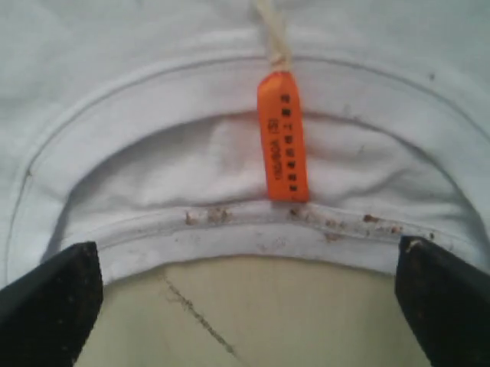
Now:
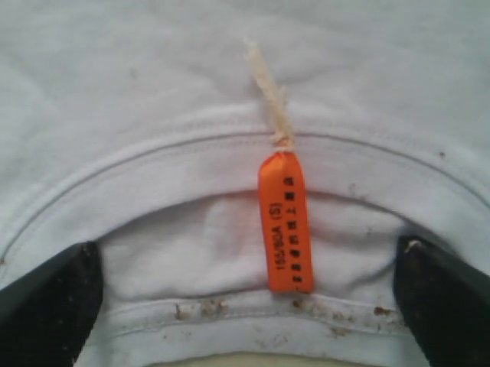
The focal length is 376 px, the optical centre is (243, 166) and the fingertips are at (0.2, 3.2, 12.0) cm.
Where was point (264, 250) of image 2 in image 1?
[263, 162]
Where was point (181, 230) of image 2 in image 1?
[188, 147]
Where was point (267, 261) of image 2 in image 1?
[266, 171]
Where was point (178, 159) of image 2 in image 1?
[183, 82]
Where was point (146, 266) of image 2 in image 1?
[158, 179]
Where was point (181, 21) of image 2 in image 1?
out of view
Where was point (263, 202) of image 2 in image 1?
[262, 118]
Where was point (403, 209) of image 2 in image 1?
[394, 128]
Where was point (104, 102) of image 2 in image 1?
[112, 28]
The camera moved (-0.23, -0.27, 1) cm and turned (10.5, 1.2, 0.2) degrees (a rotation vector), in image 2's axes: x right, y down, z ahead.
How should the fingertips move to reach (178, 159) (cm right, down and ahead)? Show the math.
Same point in image 1: (183, 82)
Lens distortion: small
Without the rotation = (183, 82) rotated by (-10.5, -1.2, -0.2) degrees = (176, 152)
Disparity in y = 152 − 159 = -7 px, too small to triangulate
Depth by eye ≈ 11.4 cm
Right of the camera = (x − centre x) × depth ÷ focal length = (178 − 243) × 11.4 ÷ 376 = -2.0 cm
Down from the camera = (y − centre y) × depth ÷ focal length = (159 − 166) × 11.4 ÷ 376 = -0.2 cm
From the fingertips = (right, down, depth) − fingertips = (-2.0, -0.2, 11.4) − (0.2, 3.2, 12.0) = (-2.2, -3.4, -0.6) cm
Between the fingers? no
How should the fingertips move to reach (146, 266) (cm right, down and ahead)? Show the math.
Same point in image 1: (158, 179)
Lens distortion: small
Without the rotation = (158, 179) rotated by (-10.5, -1.2, -0.2) degrees = (148, 250)
Disparity in y = 250 − 266 = -16 px
Pixels from centre = 250 − 166 = 84 px
Depth = (focal length × move down − pixels from centre × move ahead) ÷ disparity = (376 × (-0.27) − 84 × 1) ÷ (-16) = (-101.52 − 84) ÷ (-16) = -185.52 ÷ (-16) = 11.6 cm
Right of the camera = (x − centre x) × depth ÷ focal length = (146 − 243) × 11.6 ÷ 376 = -3.0 cm
Down from the camera = (y − centre y) × depth ÷ focal length = (266 − 166) × 11.6 ÷ 376 = 3.1 cm
From the fingertips = (right, down, depth) − fingertips = (-3.0, 3.1, 11.6) − (0.2, 3.2, 12.0) = (-3.2, -0.1, -0.4) cm
Between the fingers? maybe
